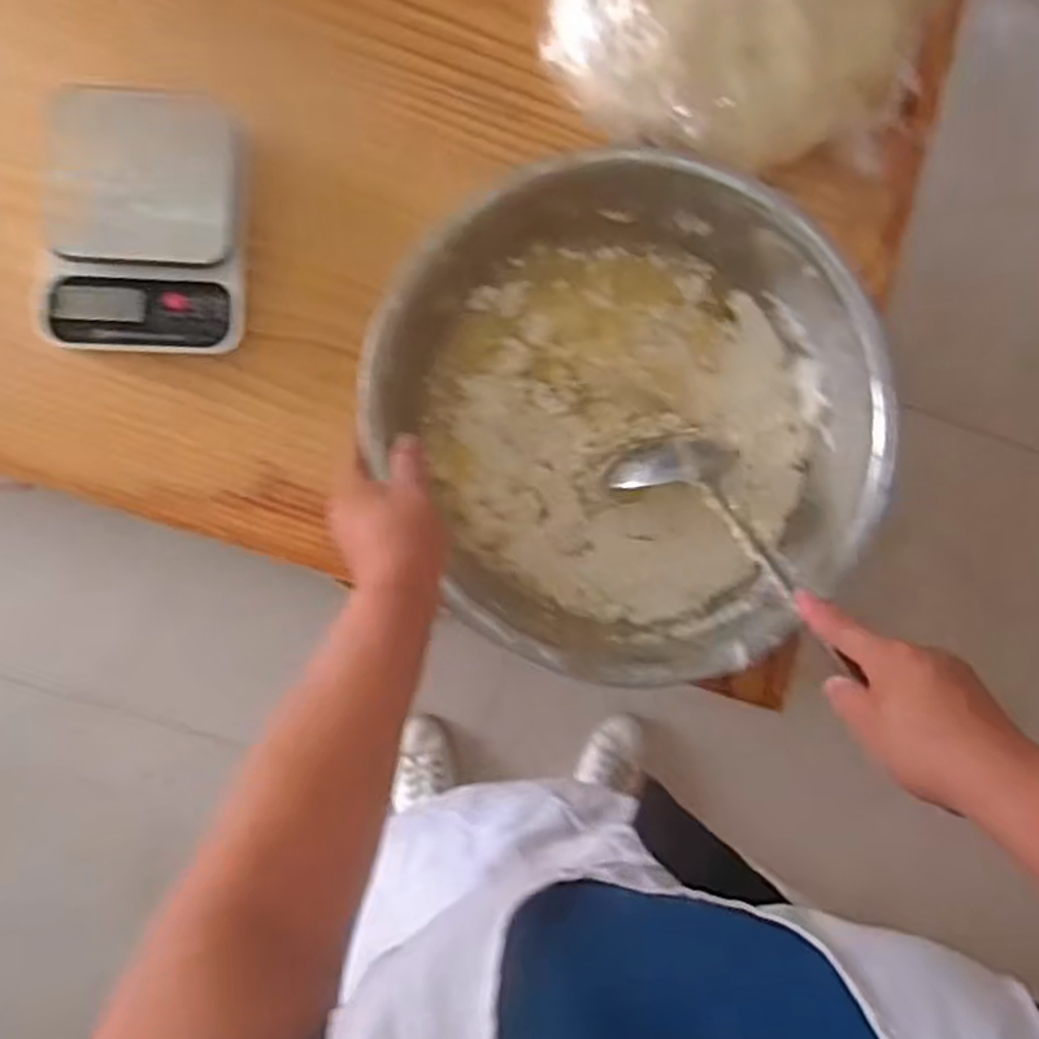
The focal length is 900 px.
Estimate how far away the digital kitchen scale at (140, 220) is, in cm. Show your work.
Opposite edges: (140, 89), (140, 352)
True span ≈ 17.6 cm
Apparent span = 352 - 89 = 263 px
Depth = focal length * true span / apparent span = 900 * 17.6 / 263 = 60.2 cm
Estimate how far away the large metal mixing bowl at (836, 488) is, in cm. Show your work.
Opposite edges: (358, 415), (898, 415)
True span ≈ 35.7 cm
Apparent span = 898 - 358 = 540 px
Depth = focal length * true span / apparent span = 900 * 35.7 / 540 = 59.5 cm
